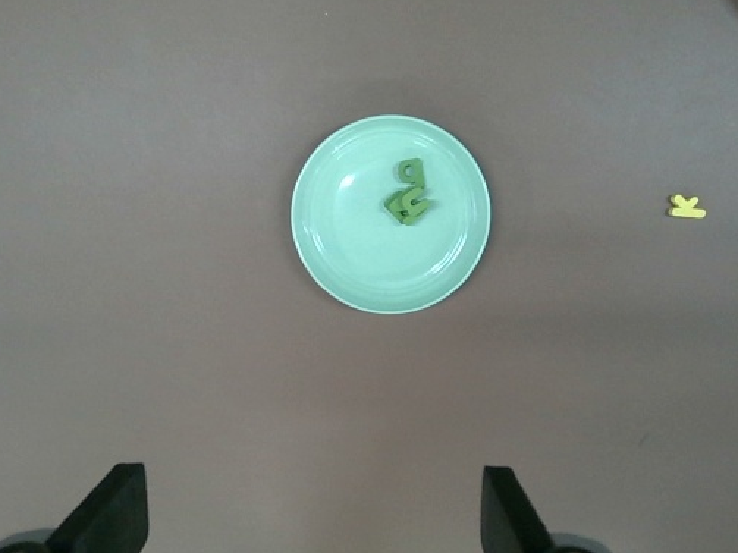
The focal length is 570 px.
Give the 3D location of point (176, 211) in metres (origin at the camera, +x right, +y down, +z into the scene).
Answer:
(-0.206, -0.069, 0.602)

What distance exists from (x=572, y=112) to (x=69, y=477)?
700 millimetres

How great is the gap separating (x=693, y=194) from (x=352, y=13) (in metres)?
0.39

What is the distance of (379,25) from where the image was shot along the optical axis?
0.56 m

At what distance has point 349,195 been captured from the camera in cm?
59.3

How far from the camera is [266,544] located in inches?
26.60

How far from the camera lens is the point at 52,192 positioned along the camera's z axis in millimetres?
600

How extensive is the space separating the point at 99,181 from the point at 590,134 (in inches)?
20.23

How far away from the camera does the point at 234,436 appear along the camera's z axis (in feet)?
2.13

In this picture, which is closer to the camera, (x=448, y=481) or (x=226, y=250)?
(x=226, y=250)

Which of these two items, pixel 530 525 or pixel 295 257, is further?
pixel 295 257

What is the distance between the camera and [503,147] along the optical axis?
0.58 metres

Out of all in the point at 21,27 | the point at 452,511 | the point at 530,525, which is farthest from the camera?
the point at 452,511

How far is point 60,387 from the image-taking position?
0.64 metres

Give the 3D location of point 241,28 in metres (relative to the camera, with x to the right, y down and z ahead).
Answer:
(-0.128, -0.249, 0.567)

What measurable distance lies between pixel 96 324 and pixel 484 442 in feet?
1.50

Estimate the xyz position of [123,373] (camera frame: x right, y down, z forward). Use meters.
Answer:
(-0.280, 0.111, 0.637)

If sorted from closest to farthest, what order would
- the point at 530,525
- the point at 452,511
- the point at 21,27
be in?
the point at 530,525 < the point at 21,27 < the point at 452,511

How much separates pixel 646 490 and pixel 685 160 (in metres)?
0.37

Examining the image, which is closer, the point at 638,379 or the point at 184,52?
the point at 184,52

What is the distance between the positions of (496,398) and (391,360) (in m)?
0.13

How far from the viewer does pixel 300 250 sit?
1.900ft

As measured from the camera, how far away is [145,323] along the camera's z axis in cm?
62.6
